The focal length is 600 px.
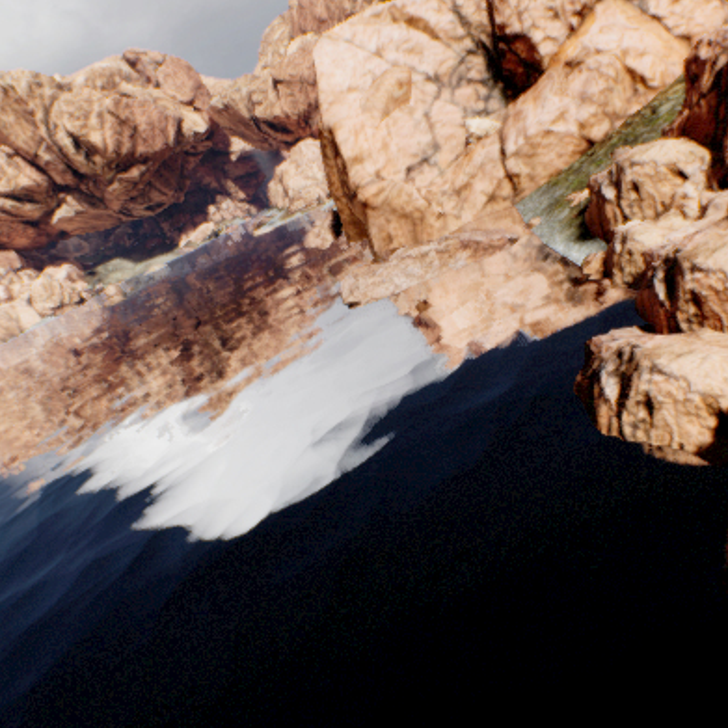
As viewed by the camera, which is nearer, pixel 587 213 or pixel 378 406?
pixel 378 406

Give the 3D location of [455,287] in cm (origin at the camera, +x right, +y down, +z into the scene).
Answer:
(593, -482, 3824)

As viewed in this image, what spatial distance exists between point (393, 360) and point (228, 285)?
159 ft

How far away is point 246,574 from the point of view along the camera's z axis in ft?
66.3

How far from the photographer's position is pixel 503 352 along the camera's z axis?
88.6 feet

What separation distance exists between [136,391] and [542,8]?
157 ft

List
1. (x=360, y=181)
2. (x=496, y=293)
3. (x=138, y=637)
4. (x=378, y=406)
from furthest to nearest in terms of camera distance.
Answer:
(x=360, y=181) → (x=496, y=293) → (x=378, y=406) → (x=138, y=637)

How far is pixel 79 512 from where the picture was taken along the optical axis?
3109 centimetres

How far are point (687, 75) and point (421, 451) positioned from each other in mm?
26718

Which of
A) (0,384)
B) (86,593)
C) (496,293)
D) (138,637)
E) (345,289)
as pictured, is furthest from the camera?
(0,384)

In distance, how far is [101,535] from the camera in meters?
27.7

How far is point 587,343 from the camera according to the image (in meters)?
22.4

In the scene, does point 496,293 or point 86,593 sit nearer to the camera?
point 86,593

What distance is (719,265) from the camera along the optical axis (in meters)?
19.4

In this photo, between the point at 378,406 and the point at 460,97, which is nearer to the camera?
the point at 378,406

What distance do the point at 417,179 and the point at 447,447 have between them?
42.3 meters

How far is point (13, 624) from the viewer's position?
23.7m

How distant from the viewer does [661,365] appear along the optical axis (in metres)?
17.4

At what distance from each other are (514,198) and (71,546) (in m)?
42.0

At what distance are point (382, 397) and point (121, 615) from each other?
45.7 ft

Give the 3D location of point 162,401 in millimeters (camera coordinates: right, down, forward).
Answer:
(-14080, 2714, 42613)

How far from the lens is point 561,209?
41.4 metres

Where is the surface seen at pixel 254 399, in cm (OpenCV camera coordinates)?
(-638, 215, 3532)
